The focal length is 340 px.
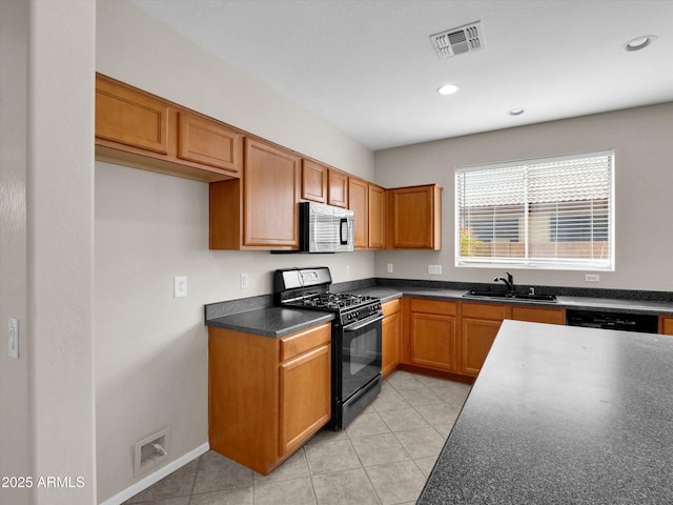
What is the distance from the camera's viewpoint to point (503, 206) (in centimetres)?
393

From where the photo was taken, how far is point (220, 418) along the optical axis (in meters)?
2.31

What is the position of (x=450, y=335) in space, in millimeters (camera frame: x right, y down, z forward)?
(1200, 868, 3559)

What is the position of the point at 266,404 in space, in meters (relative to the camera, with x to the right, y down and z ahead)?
(-0.43, 0.93, 2.08)

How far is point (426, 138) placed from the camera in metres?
4.15

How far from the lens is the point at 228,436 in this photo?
2271 millimetres

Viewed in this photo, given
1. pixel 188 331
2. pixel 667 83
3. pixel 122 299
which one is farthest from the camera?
pixel 667 83

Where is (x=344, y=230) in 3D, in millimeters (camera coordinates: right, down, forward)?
(76, -208, 3264)

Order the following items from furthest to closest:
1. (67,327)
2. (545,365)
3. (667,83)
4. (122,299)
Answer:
(667,83) > (122,299) > (545,365) > (67,327)

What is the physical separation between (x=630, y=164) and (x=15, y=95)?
4.46 meters

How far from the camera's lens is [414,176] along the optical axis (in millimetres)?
4379

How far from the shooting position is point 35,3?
1027 millimetres

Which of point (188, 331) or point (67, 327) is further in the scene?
point (188, 331)

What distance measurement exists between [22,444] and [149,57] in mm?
1972

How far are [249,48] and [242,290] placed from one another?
1.72 meters

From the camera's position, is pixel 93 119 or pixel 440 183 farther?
pixel 440 183

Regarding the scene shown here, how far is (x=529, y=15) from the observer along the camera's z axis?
1.97 m

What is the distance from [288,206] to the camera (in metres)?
2.62

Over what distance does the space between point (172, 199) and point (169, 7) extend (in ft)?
3.53

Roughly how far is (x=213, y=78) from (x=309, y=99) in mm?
959

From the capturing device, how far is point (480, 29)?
82.3 inches

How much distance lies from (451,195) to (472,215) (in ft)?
1.15
